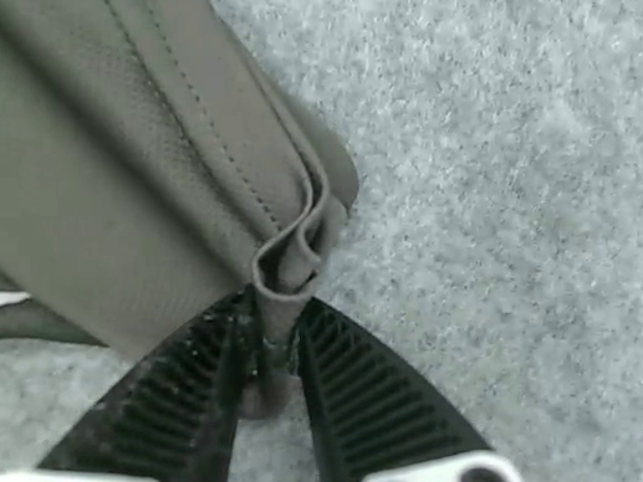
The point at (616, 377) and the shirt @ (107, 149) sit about 0.15 metres from each other.
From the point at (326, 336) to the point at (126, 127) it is 0.06 metres.
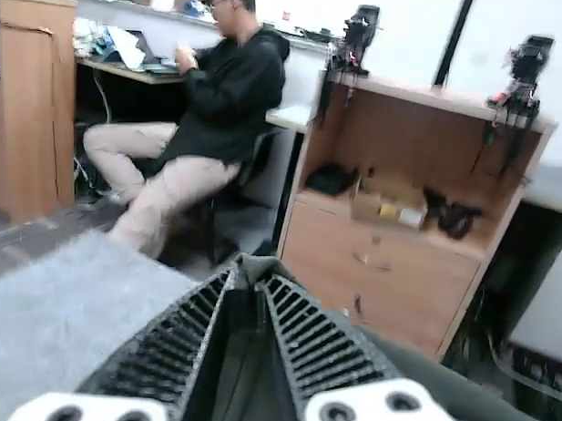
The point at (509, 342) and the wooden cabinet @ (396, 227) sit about 0.73 metres from each other.
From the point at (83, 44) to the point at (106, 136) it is 0.55 metres.
